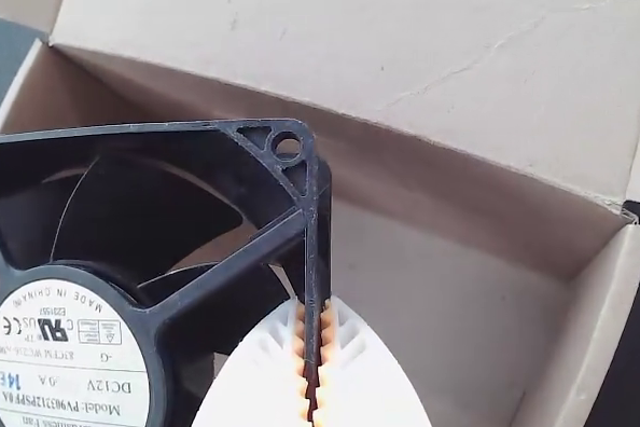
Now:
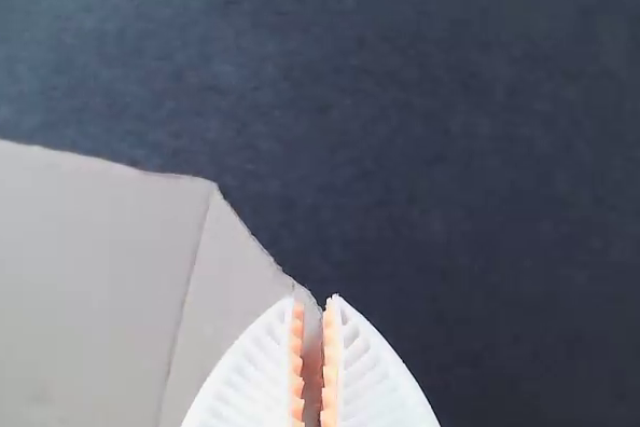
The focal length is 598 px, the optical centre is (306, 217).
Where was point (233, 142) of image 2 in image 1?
out of view
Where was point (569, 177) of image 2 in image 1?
out of view
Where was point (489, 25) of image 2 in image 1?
out of view
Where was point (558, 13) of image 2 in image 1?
out of view
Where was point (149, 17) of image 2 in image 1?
out of view
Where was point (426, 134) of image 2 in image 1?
out of view
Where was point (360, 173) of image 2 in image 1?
out of view
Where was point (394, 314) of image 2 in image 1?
out of view
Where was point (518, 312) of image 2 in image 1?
out of view
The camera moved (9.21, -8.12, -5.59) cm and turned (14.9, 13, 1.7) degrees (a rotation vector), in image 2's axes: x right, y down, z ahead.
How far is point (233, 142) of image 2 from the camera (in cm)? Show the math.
Same point in image 1: out of view, so can't triangulate
Estimated depth ≈ 35.7 cm
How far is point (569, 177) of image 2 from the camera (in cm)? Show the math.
Same point in image 1: out of view, so can't triangulate
Estimated depth ≈ 31.7 cm
